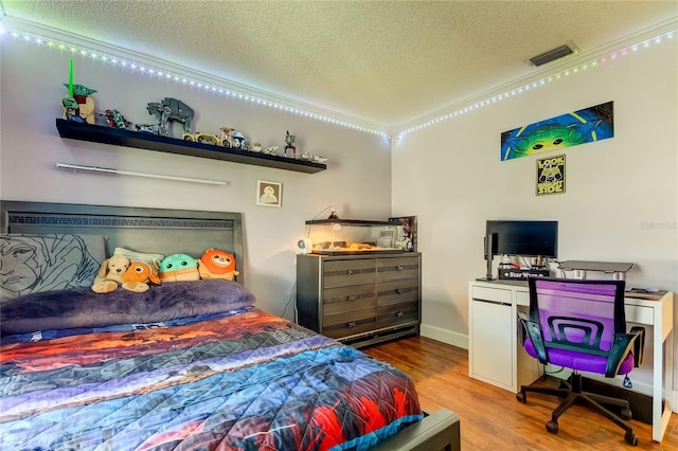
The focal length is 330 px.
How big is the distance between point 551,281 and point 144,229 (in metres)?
2.85

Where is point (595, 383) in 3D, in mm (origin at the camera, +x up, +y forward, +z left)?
(-1177, 2424, -1909)

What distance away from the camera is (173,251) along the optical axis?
258cm

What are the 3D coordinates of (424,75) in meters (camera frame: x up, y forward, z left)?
(1.30, 2.82, -0.74)

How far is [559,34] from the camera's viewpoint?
2.23 meters

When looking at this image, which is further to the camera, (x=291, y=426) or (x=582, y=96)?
(x=582, y=96)

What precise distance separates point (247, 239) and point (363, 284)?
3.91ft

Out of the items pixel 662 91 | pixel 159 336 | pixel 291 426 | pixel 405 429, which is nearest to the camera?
pixel 291 426

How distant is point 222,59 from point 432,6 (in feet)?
5.28

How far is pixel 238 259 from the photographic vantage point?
9.41ft

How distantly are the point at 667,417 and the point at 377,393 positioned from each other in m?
2.13

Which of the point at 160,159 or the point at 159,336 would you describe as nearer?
the point at 159,336

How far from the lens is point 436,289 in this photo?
3.58 metres

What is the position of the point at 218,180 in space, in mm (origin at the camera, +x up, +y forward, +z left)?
(397, 2879, 1061)

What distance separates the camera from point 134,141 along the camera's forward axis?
92.9 inches

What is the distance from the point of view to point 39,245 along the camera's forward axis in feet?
6.42

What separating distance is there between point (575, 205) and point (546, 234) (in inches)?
11.8

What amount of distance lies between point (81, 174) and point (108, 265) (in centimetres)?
71

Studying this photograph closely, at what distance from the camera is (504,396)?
2303 millimetres

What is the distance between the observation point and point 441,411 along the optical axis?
124 centimetres

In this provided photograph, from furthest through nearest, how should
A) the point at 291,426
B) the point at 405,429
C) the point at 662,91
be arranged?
the point at 662,91, the point at 405,429, the point at 291,426

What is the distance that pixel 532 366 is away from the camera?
254 centimetres

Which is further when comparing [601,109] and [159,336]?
[601,109]
